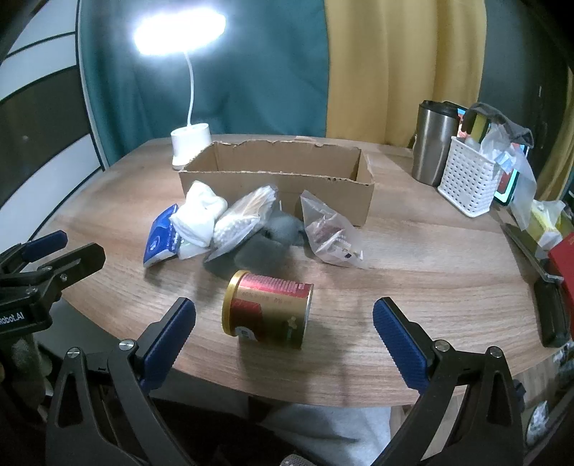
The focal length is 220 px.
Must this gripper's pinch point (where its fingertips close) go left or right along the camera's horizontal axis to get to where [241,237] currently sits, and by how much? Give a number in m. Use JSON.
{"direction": "left", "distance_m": 0.041}

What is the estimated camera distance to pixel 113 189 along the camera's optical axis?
389mm

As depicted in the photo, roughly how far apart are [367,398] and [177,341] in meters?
0.15

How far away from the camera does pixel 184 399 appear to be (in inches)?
9.77

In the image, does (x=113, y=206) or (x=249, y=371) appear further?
(x=113, y=206)

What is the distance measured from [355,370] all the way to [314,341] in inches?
1.80

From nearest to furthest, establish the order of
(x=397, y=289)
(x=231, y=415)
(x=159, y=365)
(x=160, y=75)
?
(x=159, y=365) < (x=397, y=289) < (x=231, y=415) < (x=160, y=75)

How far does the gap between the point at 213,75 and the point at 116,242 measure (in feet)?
1.60

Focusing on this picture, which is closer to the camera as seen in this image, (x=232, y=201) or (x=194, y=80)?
(x=232, y=201)

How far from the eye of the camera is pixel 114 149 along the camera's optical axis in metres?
0.52

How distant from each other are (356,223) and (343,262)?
0.08m

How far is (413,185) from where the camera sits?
37.0cm

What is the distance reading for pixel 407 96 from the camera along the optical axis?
1.411ft

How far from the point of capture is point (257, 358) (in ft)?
0.54

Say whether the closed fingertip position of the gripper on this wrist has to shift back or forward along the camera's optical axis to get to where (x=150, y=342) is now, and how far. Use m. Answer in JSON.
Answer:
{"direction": "back", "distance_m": 0.064}

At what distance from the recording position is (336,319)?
191mm

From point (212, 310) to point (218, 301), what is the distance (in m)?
0.01

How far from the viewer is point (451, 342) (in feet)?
0.51

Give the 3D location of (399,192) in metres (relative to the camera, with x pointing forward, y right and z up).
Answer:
(0.349, 0.203, 0.075)

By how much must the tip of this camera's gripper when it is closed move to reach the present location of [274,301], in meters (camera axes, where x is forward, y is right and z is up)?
(0.020, -0.008, -0.010)

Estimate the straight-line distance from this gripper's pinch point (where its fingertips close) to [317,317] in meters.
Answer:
0.08

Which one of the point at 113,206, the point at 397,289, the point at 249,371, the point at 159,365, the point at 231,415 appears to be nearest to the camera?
the point at 159,365

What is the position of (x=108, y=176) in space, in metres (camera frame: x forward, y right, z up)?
(0.450, -0.483, 0.161)

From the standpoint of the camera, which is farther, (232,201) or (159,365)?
(232,201)

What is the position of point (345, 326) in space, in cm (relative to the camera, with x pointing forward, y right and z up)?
(18.5, 5.6, -8.4)

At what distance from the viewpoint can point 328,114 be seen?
509 millimetres

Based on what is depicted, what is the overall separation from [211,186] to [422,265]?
0.29 metres
